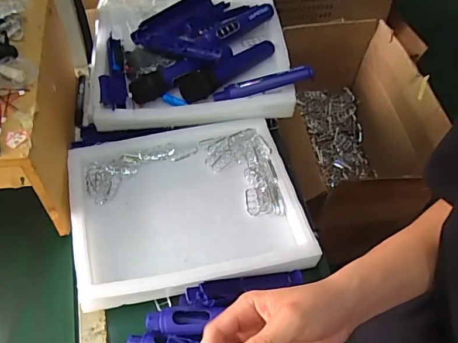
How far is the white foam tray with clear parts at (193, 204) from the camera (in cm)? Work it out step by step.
Edge pixels: (71, 232), (295, 190)
Actual size ≈ 37.1 cm
Apparent size = sqrt((295 - 71)^2 + (232 - 190)^2) = 228 px
Focal length ≈ 430 px
Distance from the camera = focal length * actual size / apparent size = 430 * 37.1 / 228 = 70.0 cm
